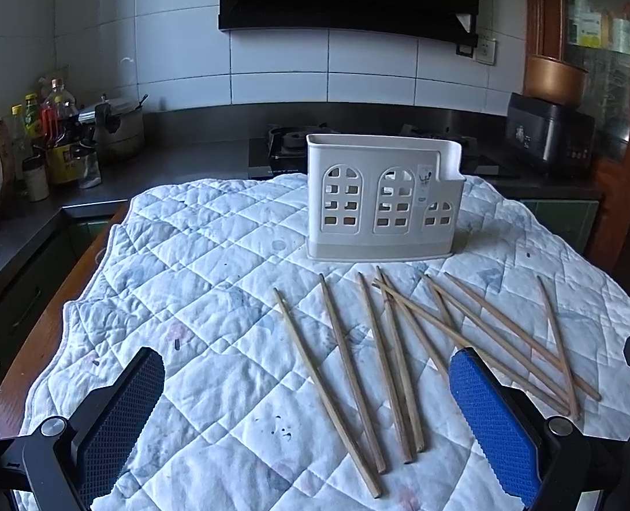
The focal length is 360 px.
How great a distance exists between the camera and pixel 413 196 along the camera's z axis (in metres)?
0.40

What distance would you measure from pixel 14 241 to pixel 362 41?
3.819ft

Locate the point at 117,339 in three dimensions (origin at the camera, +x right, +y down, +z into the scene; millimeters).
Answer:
(-191, 82, 302)

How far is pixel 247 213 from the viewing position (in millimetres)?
552

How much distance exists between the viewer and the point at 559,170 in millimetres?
899

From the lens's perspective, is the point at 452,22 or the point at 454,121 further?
the point at 454,121

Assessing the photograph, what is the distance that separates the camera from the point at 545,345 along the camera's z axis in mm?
303

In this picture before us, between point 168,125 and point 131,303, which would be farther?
point 168,125

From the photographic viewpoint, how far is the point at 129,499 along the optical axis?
17.0cm

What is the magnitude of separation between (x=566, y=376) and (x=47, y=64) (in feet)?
4.85

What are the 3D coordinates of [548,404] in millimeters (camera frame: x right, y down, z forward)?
(199, 127, 236)

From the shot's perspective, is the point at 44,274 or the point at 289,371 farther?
the point at 44,274

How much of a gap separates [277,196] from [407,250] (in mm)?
274

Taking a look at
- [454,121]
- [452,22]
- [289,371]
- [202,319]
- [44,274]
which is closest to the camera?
[289,371]

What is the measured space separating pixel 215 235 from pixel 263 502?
1.221 feet

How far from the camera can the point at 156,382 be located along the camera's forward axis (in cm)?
10.0

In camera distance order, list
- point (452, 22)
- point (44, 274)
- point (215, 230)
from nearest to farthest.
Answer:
1. point (215, 230)
2. point (44, 274)
3. point (452, 22)

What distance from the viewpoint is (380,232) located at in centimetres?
41.7

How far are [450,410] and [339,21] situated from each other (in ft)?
3.66

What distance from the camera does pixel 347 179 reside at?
383mm

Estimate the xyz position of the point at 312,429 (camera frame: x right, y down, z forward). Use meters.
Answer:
(-0.002, 0.124, 0.233)

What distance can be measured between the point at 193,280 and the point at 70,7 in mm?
1203

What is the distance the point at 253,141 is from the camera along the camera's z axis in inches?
42.37
